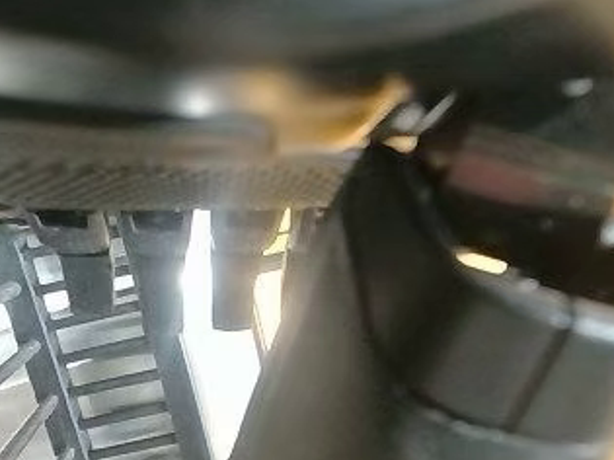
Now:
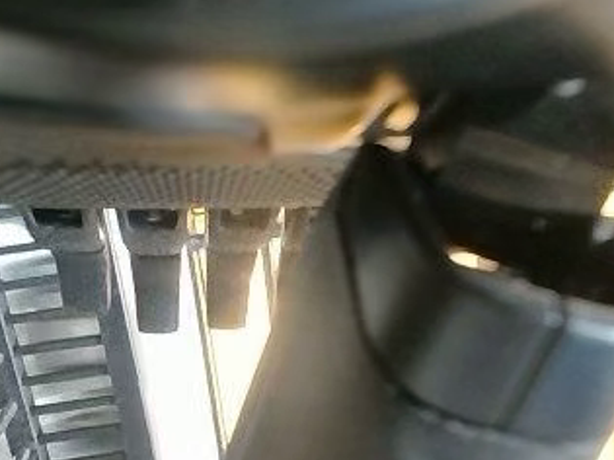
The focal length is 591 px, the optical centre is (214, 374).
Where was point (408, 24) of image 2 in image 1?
on the gripper
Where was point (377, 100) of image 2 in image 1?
on the gripper
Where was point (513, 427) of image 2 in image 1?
on the gripper
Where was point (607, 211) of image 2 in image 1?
on the gripper
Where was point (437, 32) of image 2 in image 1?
on the gripper
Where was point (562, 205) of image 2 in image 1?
on the gripper
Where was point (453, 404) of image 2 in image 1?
on the gripper
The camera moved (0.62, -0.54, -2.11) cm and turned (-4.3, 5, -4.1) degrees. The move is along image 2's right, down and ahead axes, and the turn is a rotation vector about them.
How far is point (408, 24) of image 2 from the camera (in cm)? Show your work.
Match in image 1: it moves with the camera, so can't triangulate
Depth by eye: about 4.6 cm
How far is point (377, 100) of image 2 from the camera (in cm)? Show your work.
Match in image 1: it moves with the camera, so can't triangulate
Depth by eye: about 5.3 cm
